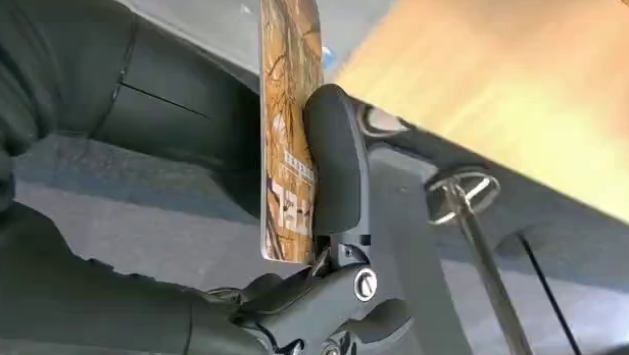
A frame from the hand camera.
Camera-wise, the spot at pixel (385, 63) or the spot at pixel (460, 346), which is closer?

The spot at pixel (385, 63).

What is the distance between the spot at pixel (460, 346) and the spot at pixel (385, 63), measured point to point?

Around 1096 mm.

Report the depth value at the spot at pixel (131, 184).

Around 1284 mm.

how far between the spot at pixel (131, 184) and the spot at pixel (471, 26)

Around 1209 mm.

When you look at this picture and think about how far things are from the camera, which would you say is nearer, the spot at pixel (471, 26) or the spot at pixel (624, 130)?

The spot at pixel (471, 26).

How much farther away does the spot at pixel (407, 348) sit than the spot at pixel (385, 72)?

Around 851 mm.

